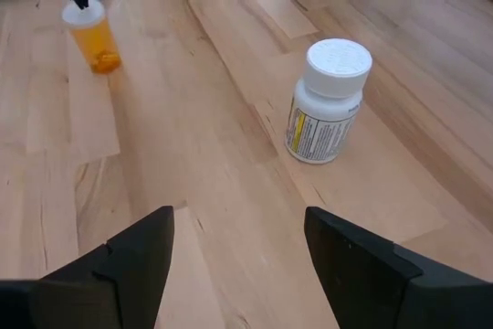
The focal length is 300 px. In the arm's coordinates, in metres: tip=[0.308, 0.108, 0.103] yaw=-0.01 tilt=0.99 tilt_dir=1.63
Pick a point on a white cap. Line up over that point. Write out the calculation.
White cap: pixel (338, 68)
Where the gripper would land: (247, 294)
Error right in the picture: about 0.067 m
Error up in the picture: about 0.118 m
Picture right, in the arm's axes = (cos(yaw), sin(yaw)) = (cos(-0.01), sin(-0.01)) = (1.000, -0.010)
Picture up, in the arm's axes = (-sin(yaw), cos(yaw)) = (0.010, 1.000)
Move = error right * picture right + error up * picture up = 0.067 * (1.000, -0.010) + 0.118 * (0.010, 1.000) = (0.068, 0.117) m
Target = tip + move = (0.308, 0.108) + (0.068, 0.117) = (0.376, 0.225) m
Distance to move = sqrt(0.068^2 + 0.117^2) = 0.135 m
Lined up before the move (within 0.02 m)? 0.135 >= 0.02, so no
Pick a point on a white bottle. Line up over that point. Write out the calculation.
White bottle: pixel (330, 86)
Where the gripper would land: (247, 294)
Error right in the picture: about 0.062 m
Error up in the picture: about 0.111 m
Picture right, in the arm's axes = (cos(yaw), sin(yaw)) = (cos(-0.01), sin(-0.01)) = (1.000, -0.010)
Picture up, in the arm's axes = (-sin(yaw), cos(yaw)) = (0.010, 1.000)
Move = error right * picture right + error up * picture up = 0.062 * (1.000, -0.010) + 0.111 * (0.010, 1.000) = (0.063, 0.110) m
Target = tip + move = (0.308, 0.108) + (0.063, 0.110) = (0.371, 0.218) m
Distance to move = sqrt(0.063^2 + 0.110^2) = 0.127 m
Lined up before the move (within 0.02 m)? 0.127 >= 0.02, so no
